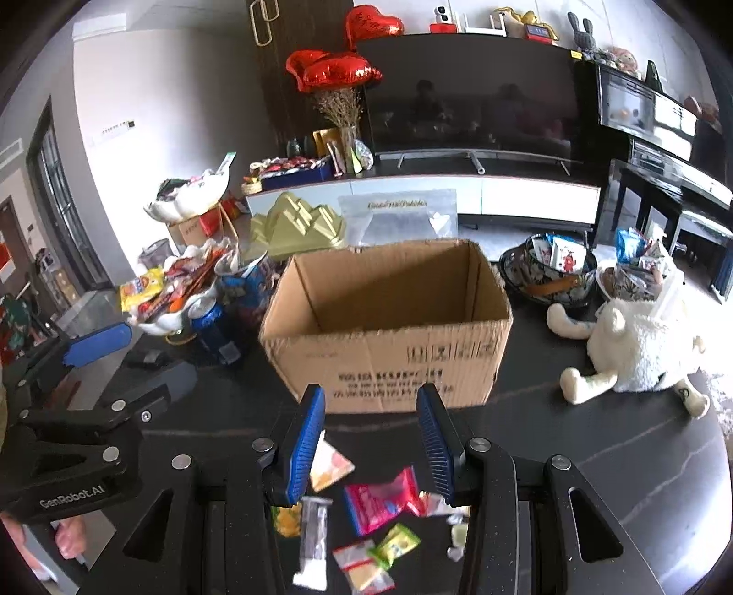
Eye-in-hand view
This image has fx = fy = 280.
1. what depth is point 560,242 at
approximately 388 mm
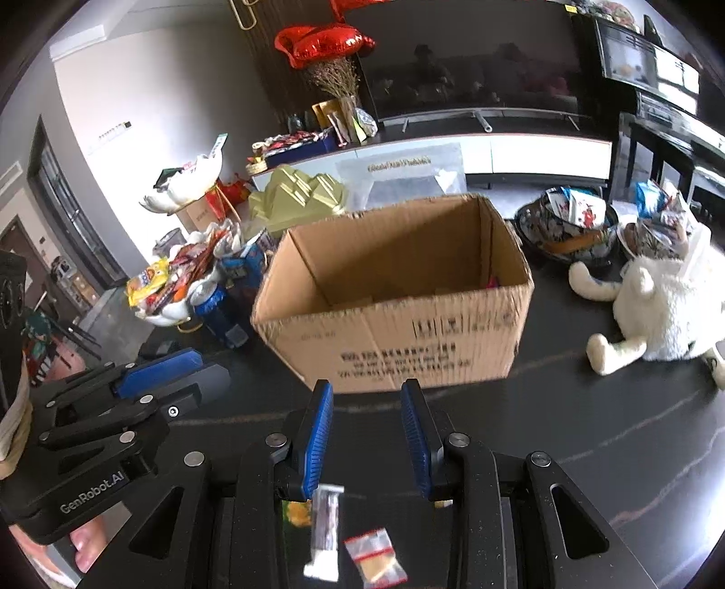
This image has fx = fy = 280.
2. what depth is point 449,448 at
approximately 75 mm
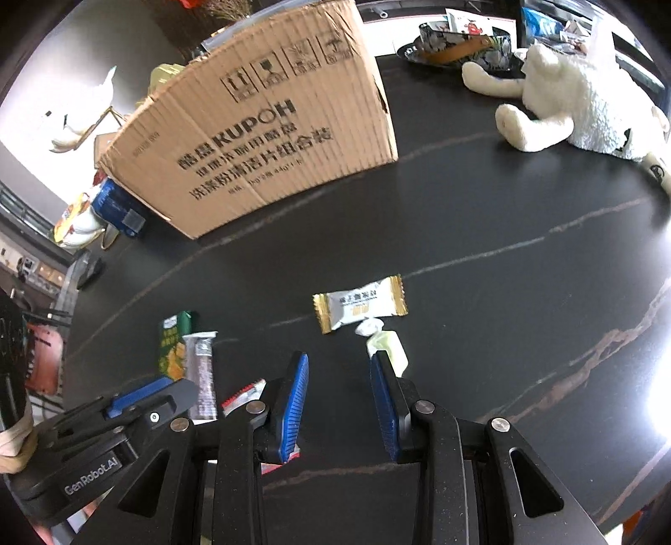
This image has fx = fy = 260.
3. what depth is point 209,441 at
approximately 61 mm
